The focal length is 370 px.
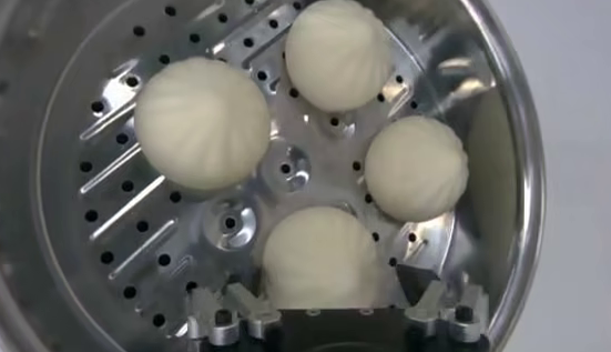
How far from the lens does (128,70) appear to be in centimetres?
22.9

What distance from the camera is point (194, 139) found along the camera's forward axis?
0.593ft

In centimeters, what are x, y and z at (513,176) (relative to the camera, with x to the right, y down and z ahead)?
(13.2, 0.0, 22.7)

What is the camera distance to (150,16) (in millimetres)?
237

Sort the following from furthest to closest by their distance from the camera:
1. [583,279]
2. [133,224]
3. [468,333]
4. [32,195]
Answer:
1. [583,279]
2. [133,224]
3. [32,195]
4. [468,333]

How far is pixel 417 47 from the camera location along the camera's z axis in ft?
0.901

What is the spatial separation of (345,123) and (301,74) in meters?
0.050

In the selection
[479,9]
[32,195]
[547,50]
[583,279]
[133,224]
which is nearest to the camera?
[32,195]

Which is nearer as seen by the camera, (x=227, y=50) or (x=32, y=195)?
(x=32, y=195)

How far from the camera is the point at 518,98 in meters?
0.228

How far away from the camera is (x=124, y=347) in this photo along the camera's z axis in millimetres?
195

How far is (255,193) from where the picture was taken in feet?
0.788

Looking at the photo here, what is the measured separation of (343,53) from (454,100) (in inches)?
3.82

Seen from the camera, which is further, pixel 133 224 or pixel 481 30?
pixel 481 30

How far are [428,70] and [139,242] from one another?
0.234m

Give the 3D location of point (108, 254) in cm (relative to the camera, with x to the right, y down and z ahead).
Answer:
(-11.3, 4.5, 20.8)

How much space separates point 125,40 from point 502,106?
0.796 ft

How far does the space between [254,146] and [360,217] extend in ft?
0.338

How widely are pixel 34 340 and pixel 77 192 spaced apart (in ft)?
0.302

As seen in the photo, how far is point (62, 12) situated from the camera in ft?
0.626

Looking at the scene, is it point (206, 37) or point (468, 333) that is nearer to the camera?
point (468, 333)

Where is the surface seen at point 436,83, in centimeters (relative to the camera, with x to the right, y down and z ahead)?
(10.0, -7.0, 27.9)

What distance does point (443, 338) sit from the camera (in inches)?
5.73
